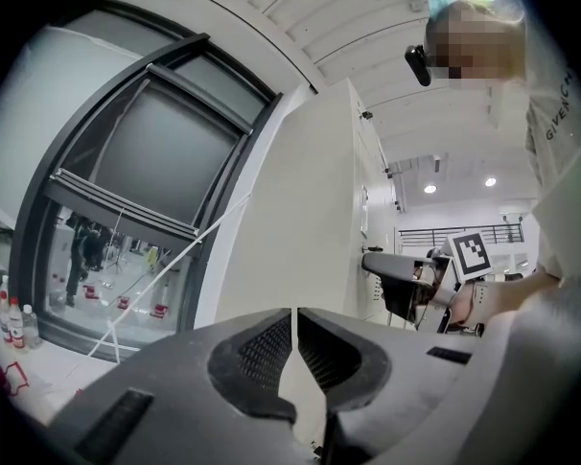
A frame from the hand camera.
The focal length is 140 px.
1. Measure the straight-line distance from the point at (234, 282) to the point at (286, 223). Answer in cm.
24.6
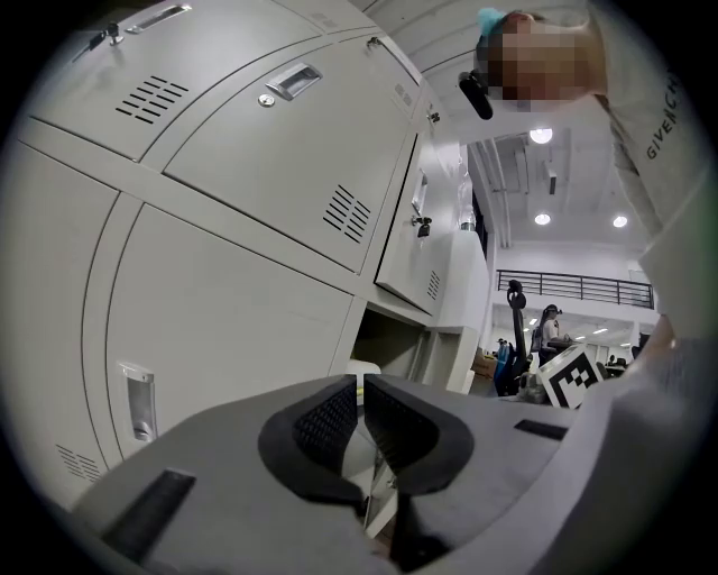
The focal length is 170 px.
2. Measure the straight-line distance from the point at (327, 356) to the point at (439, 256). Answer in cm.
37.4
